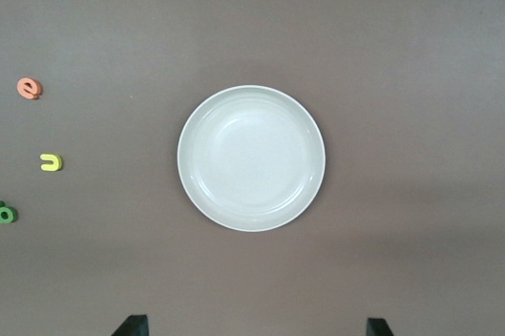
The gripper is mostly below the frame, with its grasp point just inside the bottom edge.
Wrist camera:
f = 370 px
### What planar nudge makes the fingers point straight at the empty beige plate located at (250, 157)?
Go 1.3 in to the left and 2.6 in up.

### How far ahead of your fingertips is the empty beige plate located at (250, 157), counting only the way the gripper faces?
14.2 in in the pointing direction.

